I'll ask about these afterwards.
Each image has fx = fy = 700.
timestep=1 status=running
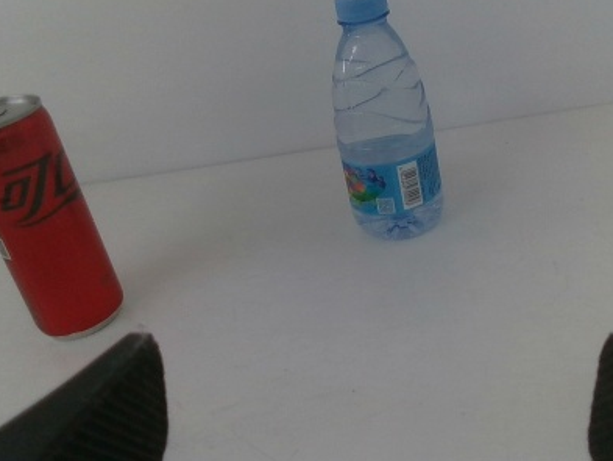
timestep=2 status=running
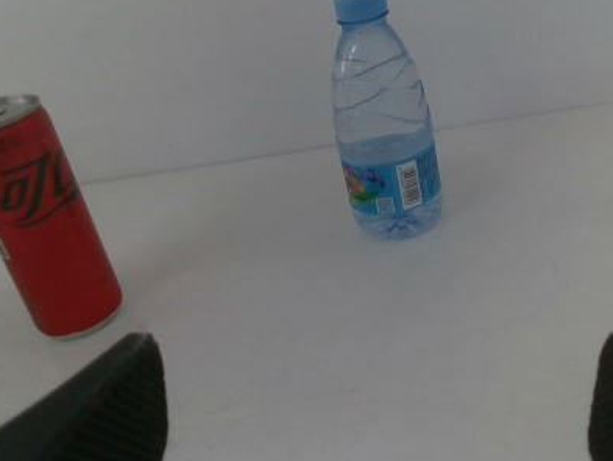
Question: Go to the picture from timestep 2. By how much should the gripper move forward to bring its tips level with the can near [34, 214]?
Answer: 28.0 cm.

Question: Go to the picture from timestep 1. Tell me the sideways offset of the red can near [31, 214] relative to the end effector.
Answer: 18.5 cm to the left.

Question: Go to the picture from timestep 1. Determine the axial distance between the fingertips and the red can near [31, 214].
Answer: 27.9 cm.

